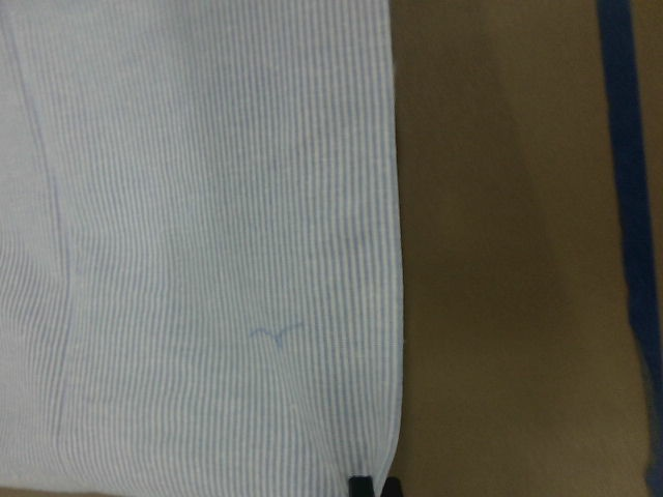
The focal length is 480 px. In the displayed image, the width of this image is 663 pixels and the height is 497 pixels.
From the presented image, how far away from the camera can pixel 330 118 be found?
0.186 meters

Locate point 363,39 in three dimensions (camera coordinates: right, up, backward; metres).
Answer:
(0.011, 0.077, -0.178)

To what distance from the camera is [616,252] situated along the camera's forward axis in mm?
169

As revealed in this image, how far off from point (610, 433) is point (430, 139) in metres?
0.130

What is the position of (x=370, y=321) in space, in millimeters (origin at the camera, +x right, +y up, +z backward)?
(15, -29, -186)

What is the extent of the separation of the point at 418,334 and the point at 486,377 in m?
0.031

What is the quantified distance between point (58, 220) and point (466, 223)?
182 mm

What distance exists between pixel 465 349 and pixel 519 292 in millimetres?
30

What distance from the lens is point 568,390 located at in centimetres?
18.1

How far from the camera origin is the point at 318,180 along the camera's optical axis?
18.8cm

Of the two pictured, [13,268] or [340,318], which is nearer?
[340,318]

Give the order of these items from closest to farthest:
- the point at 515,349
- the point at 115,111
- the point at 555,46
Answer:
the point at 555,46 → the point at 515,349 → the point at 115,111

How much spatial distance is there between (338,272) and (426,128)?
0.063m

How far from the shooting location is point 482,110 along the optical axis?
171 millimetres

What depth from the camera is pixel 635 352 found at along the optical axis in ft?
0.567

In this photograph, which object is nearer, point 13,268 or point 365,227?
point 365,227

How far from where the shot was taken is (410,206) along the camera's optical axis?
0.609 ft

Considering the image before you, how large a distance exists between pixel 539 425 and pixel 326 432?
3.25 inches

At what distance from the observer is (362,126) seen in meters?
0.185

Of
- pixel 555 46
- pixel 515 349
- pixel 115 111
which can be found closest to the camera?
pixel 555 46

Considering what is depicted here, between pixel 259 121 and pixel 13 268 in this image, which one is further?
pixel 13 268

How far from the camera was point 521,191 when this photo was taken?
0.566 ft

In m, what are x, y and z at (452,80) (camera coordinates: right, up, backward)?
(0.043, 0.060, -0.172)
